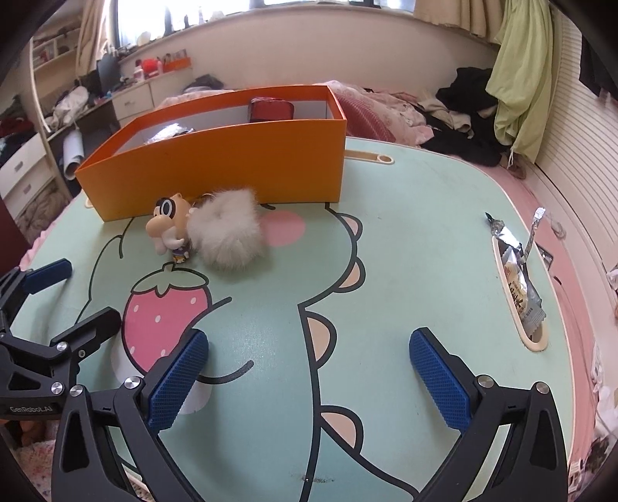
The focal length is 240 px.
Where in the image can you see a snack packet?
(517,286)

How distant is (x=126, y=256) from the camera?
147mm

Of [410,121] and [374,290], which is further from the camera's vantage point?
[410,121]

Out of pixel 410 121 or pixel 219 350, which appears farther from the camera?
pixel 410 121

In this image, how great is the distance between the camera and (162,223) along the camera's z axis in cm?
12.3

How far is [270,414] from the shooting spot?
0.091 metres

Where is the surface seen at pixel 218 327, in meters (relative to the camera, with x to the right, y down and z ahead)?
(-0.048, 0.034, 0.117)

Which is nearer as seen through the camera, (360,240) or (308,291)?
(308,291)

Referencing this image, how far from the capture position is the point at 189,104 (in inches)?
8.48

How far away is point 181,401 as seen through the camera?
0.073 m

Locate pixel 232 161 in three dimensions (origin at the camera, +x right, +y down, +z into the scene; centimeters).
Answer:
(-5.1, -6.7, 14.2)

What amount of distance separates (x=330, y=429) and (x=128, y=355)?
11.7cm

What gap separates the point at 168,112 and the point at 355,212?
0.880ft

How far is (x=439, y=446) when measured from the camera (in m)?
0.075

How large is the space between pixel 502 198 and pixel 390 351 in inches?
9.16

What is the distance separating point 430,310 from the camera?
122 mm

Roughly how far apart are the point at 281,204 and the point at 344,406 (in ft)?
0.471

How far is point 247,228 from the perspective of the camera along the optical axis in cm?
12.4
